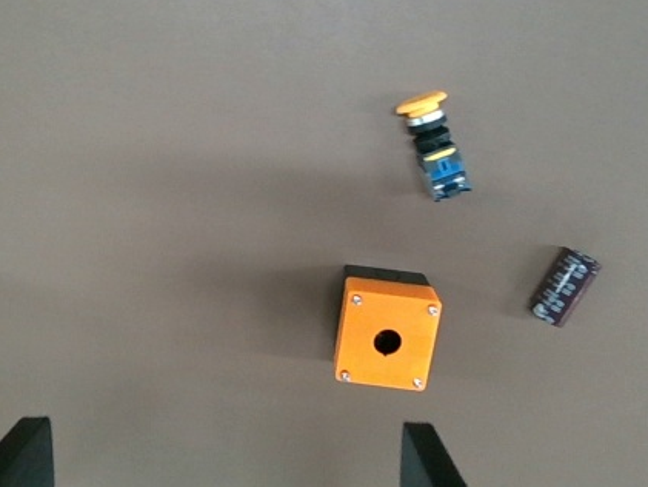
Tell me if point (545, 171) is farther away than point (422, 447). (Y/N)
Answer:
Y
0.8 m — is point (476, 470) closer than that to the camera? (Y/N)
Answer:
Y
is point (168, 336) more distant from the lens than point (79, 2)
(Y/N)
Answer:
Y
How far is point (231, 0) to point (476, 470) in metres?
Answer:
The distance is about 0.476 m.
What distance is point (231, 0) from the camera at in metres?
Answer:
Roughly 0.450 m from the viewpoint.
Please tell me the depth of point (477, 37) as seen from the camera. (in metres)
Answer:
Somewhere near 0.464 m.
